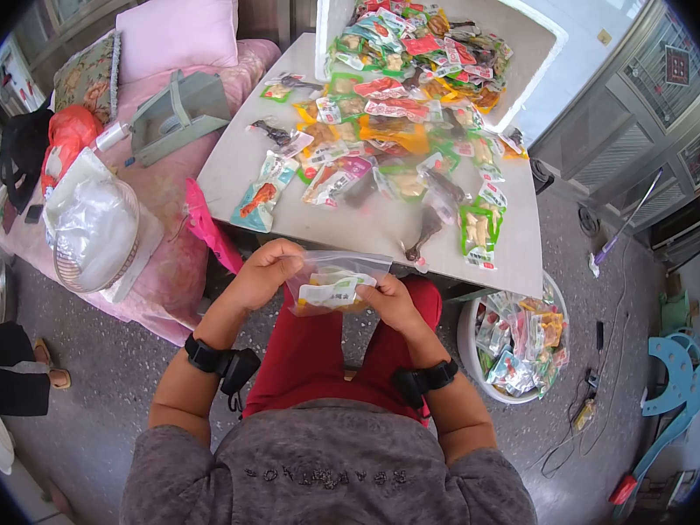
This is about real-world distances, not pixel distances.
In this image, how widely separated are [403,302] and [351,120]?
0.420 meters

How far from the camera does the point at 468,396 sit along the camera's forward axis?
32.6 centimetres

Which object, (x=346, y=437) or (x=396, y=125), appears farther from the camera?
(x=396, y=125)

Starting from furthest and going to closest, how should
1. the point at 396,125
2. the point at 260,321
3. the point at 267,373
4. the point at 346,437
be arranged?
the point at 260,321 → the point at 396,125 → the point at 267,373 → the point at 346,437

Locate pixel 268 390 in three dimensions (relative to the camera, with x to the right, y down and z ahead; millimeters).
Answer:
(-148, 234, 433)

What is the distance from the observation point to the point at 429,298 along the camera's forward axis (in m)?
0.522

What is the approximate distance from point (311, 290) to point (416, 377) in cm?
19.8

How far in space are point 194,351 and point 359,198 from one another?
376 millimetres

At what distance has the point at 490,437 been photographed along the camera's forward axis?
0.947 ft

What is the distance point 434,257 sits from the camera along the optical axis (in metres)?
0.473

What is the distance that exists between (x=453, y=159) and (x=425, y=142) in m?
0.078

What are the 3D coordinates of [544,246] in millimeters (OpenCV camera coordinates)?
(968, -78, 1075)

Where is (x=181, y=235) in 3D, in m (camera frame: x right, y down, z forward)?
(-0.387, -0.063, 0.529)

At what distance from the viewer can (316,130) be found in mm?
517

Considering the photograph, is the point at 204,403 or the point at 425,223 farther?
the point at 425,223

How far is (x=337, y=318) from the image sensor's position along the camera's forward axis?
19.17 inches

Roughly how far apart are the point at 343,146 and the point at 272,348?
41.0 cm

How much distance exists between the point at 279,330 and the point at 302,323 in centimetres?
5.5

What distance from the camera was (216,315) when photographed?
0.289 meters

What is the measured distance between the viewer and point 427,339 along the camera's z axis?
14.14 inches

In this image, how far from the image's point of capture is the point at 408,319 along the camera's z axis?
0.361 meters

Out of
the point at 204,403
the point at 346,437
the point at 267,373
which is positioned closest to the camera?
the point at 346,437

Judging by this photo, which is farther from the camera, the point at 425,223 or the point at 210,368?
the point at 425,223
